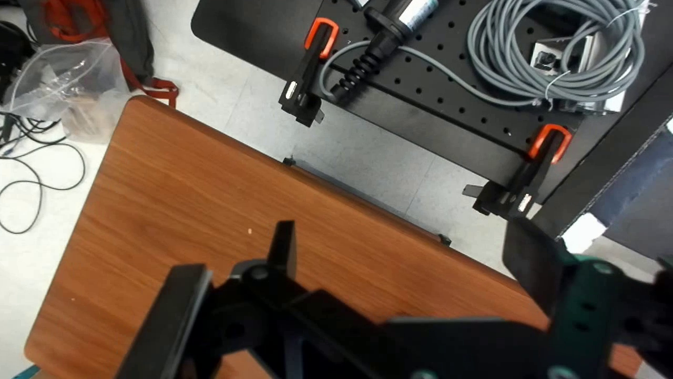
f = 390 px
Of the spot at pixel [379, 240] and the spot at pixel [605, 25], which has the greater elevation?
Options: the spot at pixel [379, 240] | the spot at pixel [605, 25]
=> the spot at pixel [605, 25]
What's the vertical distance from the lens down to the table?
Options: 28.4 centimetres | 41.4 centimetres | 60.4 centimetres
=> 41.4 centimetres
